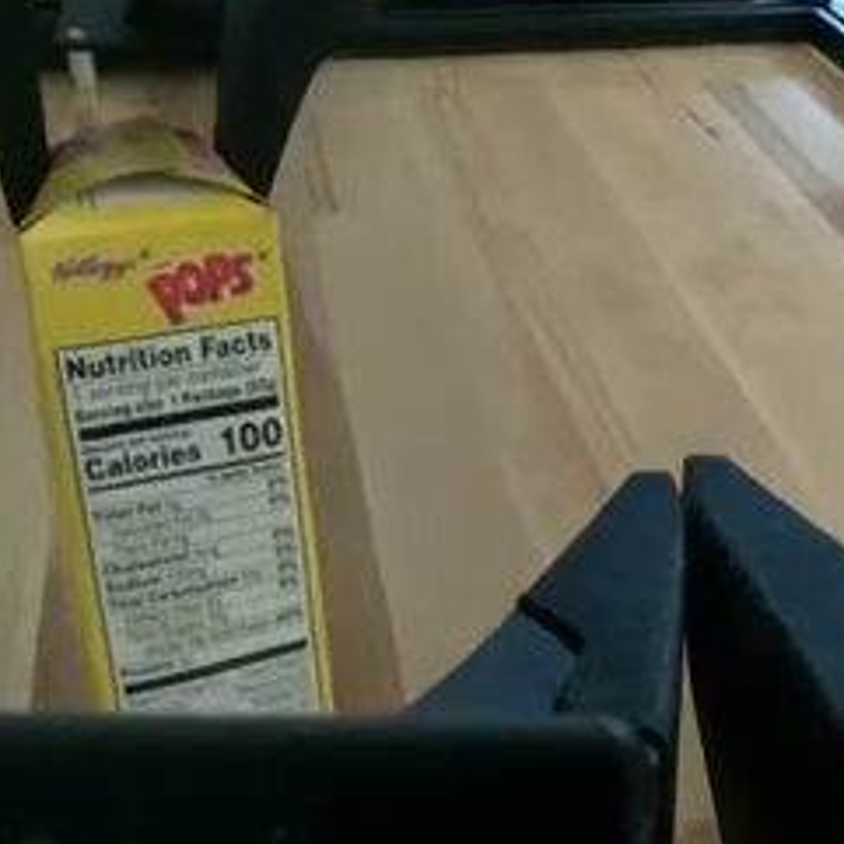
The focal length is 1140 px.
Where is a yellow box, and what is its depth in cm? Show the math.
Position in the image: (148, 236)
Edge pixels: (48, 437), (295, 406)
Size in the image = √((295 - 48)² + (437 - 406)²) = 249 px
True size ≈ 4.1 cm
Depth = focal length × true size / size in the image = 1140 × 4.1 / 249 = 18.8 cm
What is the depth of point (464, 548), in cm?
32.8
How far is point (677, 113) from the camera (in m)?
0.598
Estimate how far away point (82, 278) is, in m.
0.185
